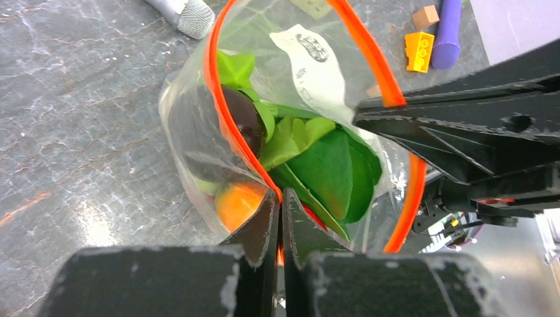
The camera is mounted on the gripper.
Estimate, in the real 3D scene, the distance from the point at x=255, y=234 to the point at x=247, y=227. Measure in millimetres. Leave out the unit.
7
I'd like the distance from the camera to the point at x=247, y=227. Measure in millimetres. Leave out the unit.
95
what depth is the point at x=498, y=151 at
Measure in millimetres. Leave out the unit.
152
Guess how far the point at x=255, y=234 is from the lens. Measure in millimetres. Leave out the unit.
89
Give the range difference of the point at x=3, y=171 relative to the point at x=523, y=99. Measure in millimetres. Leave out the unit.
172
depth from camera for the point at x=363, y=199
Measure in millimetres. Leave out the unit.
225
